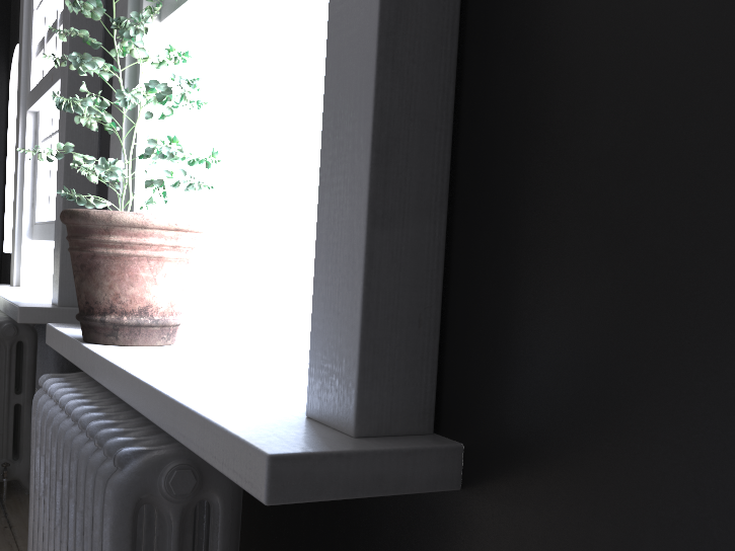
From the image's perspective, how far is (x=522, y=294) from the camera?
46.0 inches

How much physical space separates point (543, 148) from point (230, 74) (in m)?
1.96

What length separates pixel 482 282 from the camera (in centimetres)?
125

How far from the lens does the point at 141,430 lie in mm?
1745

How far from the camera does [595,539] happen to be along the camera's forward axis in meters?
1.02

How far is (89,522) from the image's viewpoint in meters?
1.71

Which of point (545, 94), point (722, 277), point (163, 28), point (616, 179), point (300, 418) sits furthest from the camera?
point (163, 28)

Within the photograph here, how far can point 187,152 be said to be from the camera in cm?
287

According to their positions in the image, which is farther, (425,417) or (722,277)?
(425,417)

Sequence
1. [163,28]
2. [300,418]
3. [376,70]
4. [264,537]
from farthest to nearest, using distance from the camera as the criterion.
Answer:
[163,28]
[264,537]
[300,418]
[376,70]

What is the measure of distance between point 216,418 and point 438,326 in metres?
0.37

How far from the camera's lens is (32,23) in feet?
16.8

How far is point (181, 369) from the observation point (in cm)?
195

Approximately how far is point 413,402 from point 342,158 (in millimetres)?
379

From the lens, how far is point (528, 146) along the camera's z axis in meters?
1.17

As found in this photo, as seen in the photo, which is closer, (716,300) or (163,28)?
(716,300)

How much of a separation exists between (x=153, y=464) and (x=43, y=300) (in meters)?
2.76

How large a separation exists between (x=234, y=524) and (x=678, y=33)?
1.15 m

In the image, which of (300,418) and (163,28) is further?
(163,28)

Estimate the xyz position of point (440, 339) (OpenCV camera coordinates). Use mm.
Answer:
(110, 97, 1345)

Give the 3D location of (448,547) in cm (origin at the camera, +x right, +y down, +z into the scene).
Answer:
(12, 40, 129)

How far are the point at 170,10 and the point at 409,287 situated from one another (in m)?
1.65

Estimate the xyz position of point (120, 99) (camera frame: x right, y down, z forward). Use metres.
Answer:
(-0.61, -0.43, 2.28)
